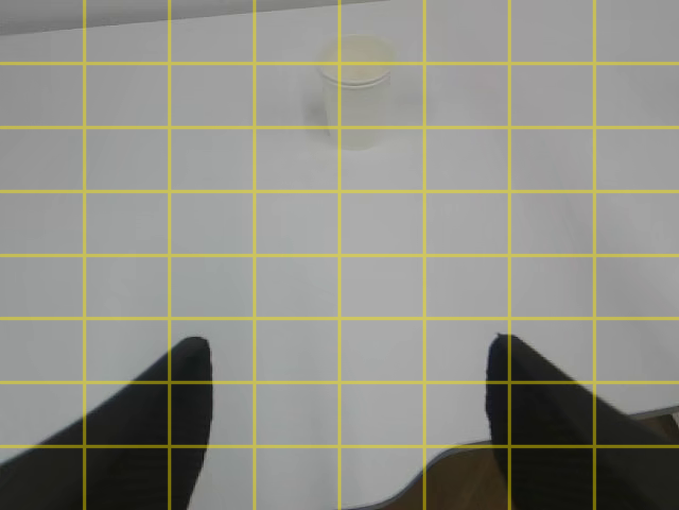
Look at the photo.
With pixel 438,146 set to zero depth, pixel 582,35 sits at 116 mm.
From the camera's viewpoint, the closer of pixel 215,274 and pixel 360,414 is pixel 360,414.
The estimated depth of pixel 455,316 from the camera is 403 mm.
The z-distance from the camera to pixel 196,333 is 397 mm.
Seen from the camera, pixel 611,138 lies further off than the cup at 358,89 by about 72 mm.
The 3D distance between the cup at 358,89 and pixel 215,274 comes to 199 mm.
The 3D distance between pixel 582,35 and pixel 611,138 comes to 188 mm.
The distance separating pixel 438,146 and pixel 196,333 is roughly 294 mm.
